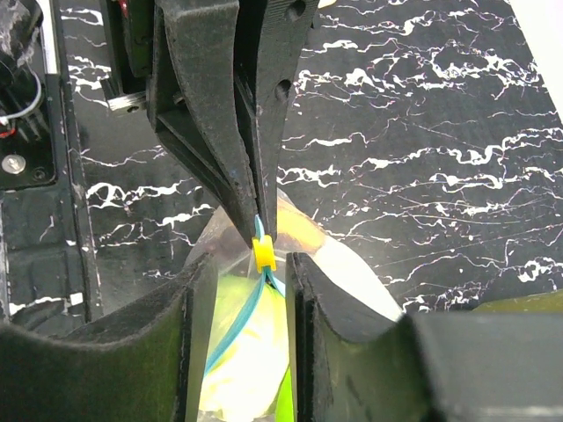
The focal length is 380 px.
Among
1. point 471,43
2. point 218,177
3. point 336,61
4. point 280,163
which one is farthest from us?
point 471,43

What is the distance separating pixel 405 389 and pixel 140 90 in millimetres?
176

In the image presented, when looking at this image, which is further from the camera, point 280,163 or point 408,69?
point 408,69

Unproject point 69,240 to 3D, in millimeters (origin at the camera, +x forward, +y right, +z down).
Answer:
(364, -206, 29)

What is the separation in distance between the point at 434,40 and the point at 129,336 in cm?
64.4

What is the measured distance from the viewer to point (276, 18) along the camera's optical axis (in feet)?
0.417

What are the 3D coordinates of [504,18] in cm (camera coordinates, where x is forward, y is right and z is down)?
(64.9, 37.5, -32.5)

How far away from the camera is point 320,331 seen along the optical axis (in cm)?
7.6

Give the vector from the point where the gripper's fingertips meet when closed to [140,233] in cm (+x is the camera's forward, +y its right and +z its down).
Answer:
(23.4, -13.1, 0.4)

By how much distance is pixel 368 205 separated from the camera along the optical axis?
0.469 m

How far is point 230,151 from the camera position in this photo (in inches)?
6.04

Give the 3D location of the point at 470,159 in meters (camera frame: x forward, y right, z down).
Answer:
(0.538, 0.263, -0.072)

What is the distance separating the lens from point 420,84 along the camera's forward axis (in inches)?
21.68

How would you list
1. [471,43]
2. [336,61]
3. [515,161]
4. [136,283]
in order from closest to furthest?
[136,283] < [336,61] < [515,161] < [471,43]

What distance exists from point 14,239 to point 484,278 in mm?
531

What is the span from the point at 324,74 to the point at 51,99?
32.5 centimetres

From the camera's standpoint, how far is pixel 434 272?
18.45 inches

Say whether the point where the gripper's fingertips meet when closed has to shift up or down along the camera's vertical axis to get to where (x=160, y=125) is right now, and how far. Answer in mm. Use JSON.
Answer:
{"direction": "up", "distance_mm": 60}

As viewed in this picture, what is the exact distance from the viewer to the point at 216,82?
0.131m

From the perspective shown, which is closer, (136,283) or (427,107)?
(136,283)

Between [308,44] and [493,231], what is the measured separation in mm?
353

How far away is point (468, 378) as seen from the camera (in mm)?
31

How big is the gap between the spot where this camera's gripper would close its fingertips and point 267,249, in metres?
0.017

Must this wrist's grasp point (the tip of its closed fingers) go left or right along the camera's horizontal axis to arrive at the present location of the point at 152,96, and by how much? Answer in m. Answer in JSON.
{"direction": "left", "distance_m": 0.043}

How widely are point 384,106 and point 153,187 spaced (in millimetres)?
322

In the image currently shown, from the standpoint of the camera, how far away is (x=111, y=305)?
0.358m

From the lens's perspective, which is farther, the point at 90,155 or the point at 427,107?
the point at 427,107
